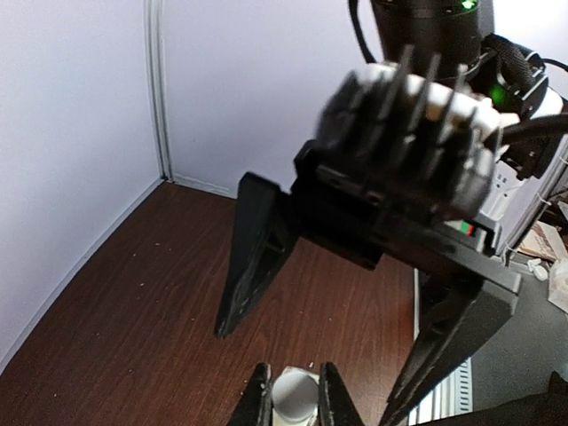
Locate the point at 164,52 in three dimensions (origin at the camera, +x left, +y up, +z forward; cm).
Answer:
(31.7, 42.0, 61.6)

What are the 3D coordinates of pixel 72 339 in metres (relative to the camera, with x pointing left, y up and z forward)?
(0.405, -0.216, 0.418)

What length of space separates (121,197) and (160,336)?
1.307 feet

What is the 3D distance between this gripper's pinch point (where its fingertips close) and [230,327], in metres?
0.057

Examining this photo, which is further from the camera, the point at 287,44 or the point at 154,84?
the point at 154,84

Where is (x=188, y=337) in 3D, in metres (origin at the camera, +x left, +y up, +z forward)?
(0.180, -0.201, 0.471)

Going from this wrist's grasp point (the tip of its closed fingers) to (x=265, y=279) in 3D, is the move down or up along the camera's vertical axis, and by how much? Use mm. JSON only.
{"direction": "up", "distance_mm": 22}

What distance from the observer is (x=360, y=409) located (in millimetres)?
407

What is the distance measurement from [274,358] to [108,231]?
0.494 metres

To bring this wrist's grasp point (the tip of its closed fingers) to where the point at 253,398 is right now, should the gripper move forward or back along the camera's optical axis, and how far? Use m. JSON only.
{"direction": "back", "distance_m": 0.023}

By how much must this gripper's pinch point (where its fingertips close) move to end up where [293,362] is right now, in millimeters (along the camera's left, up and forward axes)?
(-1, -182, 369)

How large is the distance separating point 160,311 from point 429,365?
1.661 ft

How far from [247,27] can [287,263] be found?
516 millimetres

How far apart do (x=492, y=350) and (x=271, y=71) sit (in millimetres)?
760

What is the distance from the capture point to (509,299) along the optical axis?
0.316 ft

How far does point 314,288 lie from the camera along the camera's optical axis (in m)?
0.584

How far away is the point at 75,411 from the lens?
0.327 metres

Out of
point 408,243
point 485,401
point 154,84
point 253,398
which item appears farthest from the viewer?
point 154,84

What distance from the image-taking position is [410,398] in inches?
4.19

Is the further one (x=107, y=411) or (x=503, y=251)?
(x=503, y=251)

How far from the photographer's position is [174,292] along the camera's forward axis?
1.763 feet

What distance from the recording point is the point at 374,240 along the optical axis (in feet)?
0.425

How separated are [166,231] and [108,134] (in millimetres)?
267

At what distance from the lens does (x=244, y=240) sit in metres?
0.134

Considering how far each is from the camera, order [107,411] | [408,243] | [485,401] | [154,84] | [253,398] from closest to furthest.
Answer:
[253,398], [408,243], [107,411], [485,401], [154,84]

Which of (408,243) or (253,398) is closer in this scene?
(253,398)

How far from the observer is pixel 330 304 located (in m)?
0.559
